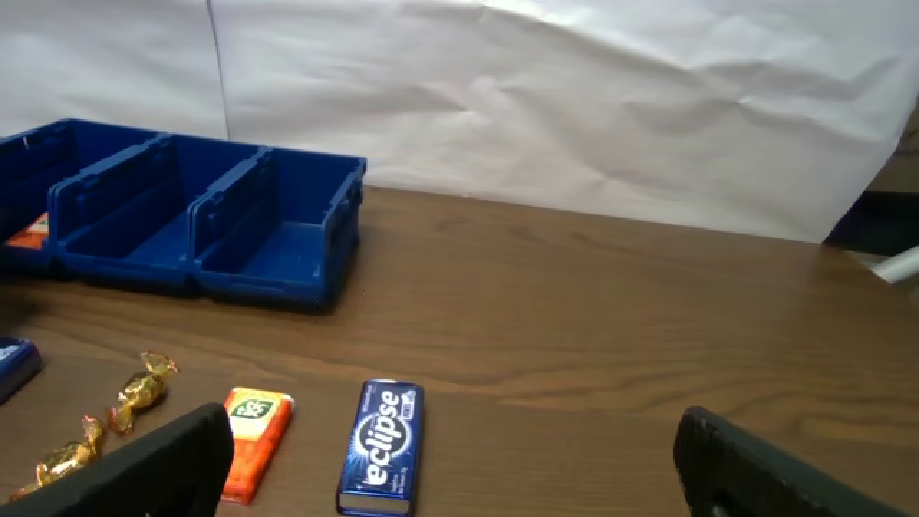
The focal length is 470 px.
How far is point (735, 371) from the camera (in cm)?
38.6
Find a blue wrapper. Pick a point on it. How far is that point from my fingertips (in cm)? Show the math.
Where the fingertips would meet: pixel (458, 407), depth ≈ 9.9 cm
Blue wrapper: pixel (384, 445), depth ≈ 25.3 cm
Forward = object depth − fingertip depth = 25.3 − 9.9 = 15.4 cm
Right of the fingertips ≈ -3.9 cm
Down from the fingertips ≈ 6.8 cm
Straight-line distance = √(forward² + right² + down²) = √(15.4² + (-3.9)² + 6.8²) = 17.3 cm
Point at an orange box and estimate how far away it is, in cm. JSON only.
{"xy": [253, 418], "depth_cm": 9.2}
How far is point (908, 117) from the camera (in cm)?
55.3
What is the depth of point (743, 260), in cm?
57.1
